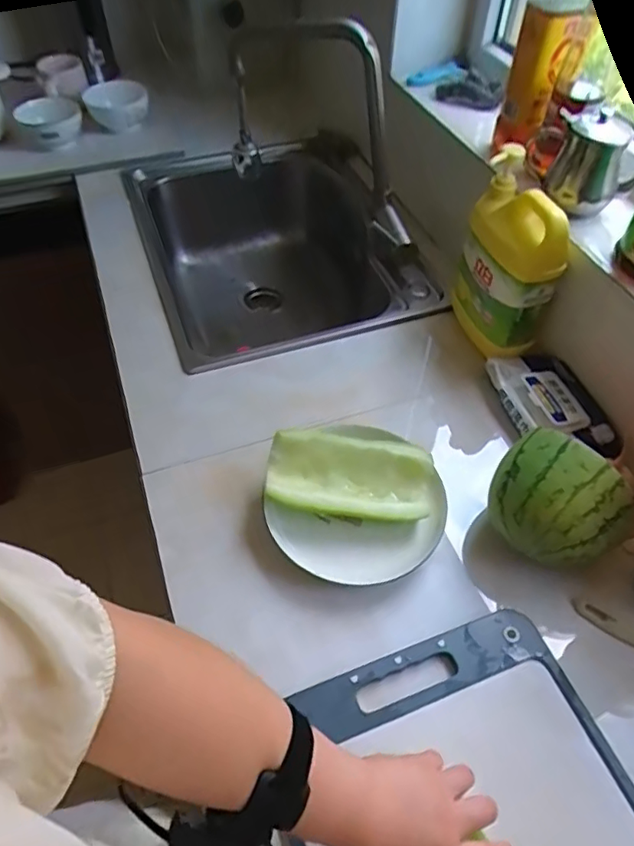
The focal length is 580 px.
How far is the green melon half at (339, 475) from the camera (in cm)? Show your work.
Edges: (267, 463), (430, 486)
Real span ≈ 18.1 cm
Apparent span = √((430 − 267)² + (486 − 463)²) = 165 px
Distance from the camera = focal length × real span ÷ apparent span = 580 × 18.1 ÷ 165 = 63.6 cm
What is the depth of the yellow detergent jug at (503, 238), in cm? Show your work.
Edges: (524, 148), (473, 343)
Real span ≈ 25.5 cm
Apparent span = √((524 − 473)² + (343 − 148)²) = 202 px
Distance from the camera = focal length × real span ÷ apparent span = 580 × 25.5 ÷ 202 = 73.2 cm
